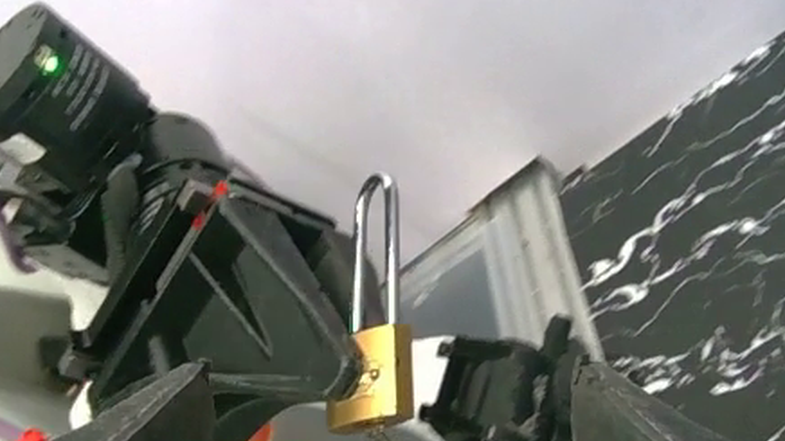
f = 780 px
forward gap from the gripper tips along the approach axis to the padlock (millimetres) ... 29
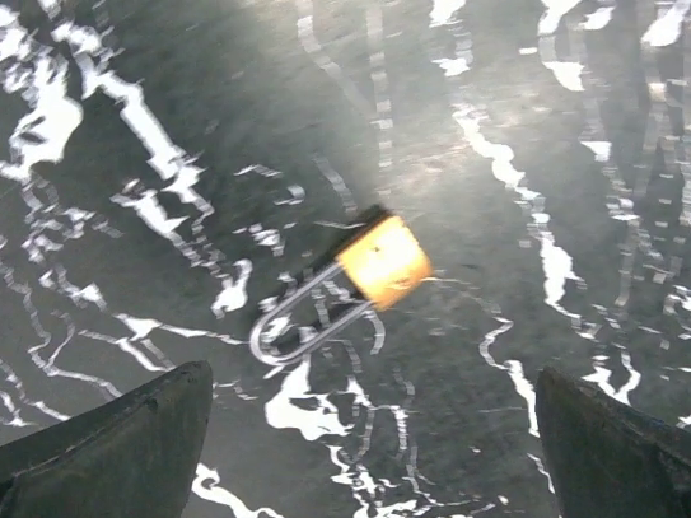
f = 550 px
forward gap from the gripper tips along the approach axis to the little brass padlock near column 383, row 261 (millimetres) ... 62
